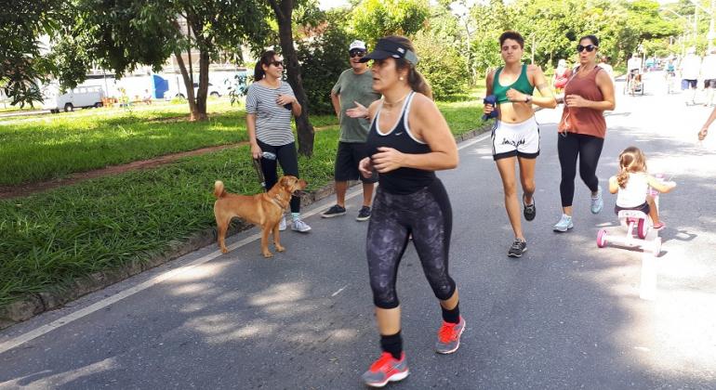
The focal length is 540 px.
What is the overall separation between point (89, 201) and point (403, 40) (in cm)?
529

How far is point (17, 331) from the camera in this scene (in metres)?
3.83

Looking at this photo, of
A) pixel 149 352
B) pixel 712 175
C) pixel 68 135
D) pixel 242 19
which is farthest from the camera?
pixel 68 135

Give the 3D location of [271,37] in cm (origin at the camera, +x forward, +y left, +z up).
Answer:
(1658, 267, 484)

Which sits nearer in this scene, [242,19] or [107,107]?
[242,19]

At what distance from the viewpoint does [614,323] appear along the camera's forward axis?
12.0 feet

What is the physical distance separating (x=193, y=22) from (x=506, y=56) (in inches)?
605

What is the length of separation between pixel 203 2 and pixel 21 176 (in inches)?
214

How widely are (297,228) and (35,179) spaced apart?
551cm

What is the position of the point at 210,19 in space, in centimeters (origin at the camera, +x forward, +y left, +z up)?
(1422, 388, 461)

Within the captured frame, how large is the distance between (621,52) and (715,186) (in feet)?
219

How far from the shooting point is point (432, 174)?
294cm

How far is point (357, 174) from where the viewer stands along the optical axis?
6531 mm

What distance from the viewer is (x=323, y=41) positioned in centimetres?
2105

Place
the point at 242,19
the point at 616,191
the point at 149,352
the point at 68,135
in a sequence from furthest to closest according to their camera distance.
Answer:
the point at 68,135
the point at 242,19
the point at 616,191
the point at 149,352

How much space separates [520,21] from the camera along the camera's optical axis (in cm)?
4300

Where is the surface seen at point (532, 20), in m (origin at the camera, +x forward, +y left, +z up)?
(45.72, -14.76, 14.76)

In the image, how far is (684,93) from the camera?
82.2 feet

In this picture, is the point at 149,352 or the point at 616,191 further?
the point at 616,191

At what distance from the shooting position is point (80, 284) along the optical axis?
14.5 feet

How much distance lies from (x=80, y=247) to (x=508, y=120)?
161 inches

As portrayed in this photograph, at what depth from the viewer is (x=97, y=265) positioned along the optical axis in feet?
15.4
